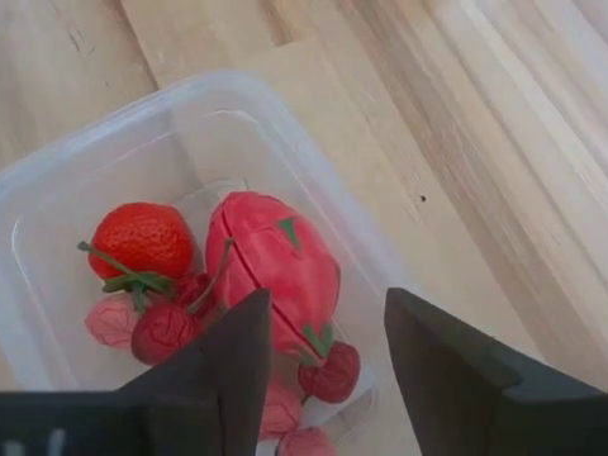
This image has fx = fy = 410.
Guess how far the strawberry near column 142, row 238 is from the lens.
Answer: Around 16 centimeters.
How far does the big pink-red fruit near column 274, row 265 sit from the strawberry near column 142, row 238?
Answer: I get 5 centimeters.
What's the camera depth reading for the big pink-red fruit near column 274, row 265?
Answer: It's roughly 15 centimeters from the lens.
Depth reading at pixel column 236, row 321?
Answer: Its depth is about 8 centimeters.
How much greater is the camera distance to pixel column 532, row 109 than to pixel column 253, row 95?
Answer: Pixel column 532, row 109 is farther by 7 centimeters.
